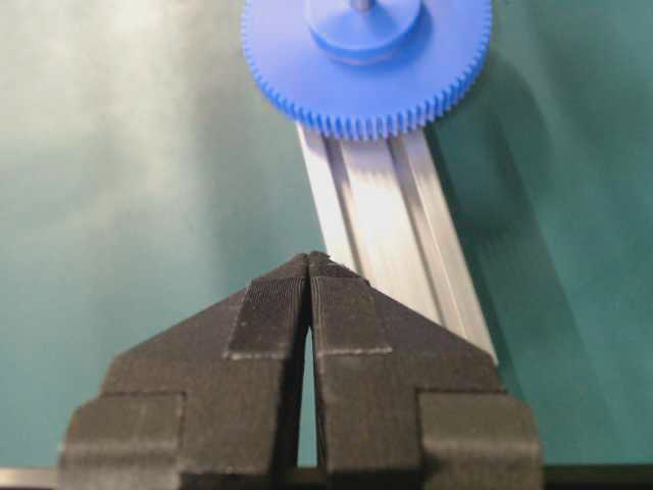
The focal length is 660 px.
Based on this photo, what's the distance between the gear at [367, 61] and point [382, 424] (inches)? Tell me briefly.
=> Approximately 9.2 inches.
